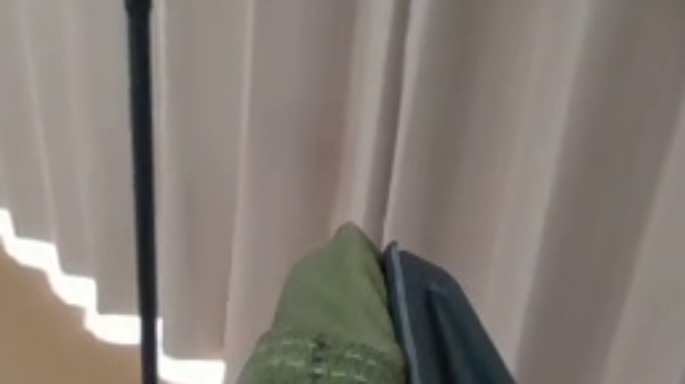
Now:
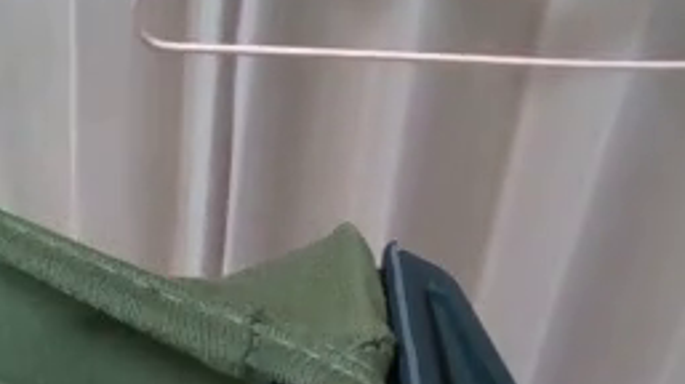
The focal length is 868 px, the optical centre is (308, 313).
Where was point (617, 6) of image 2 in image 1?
out of view
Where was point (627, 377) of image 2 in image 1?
out of view
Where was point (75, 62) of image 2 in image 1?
[249, 25]
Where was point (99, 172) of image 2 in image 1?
[265, 132]
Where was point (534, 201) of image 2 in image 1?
out of view
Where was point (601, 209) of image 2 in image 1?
out of view
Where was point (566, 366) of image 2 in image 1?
out of view
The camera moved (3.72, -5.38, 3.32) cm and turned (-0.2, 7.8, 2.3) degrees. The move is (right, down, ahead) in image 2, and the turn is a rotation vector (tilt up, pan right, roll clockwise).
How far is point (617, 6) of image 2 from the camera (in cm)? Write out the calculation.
Match in image 1: out of view, so can't triangulate
Depth ≈ 66.4 cm
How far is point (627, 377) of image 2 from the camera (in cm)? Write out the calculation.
Match in image 1: out of view, so can't triangulate
Depth ≈ 81.5 cm
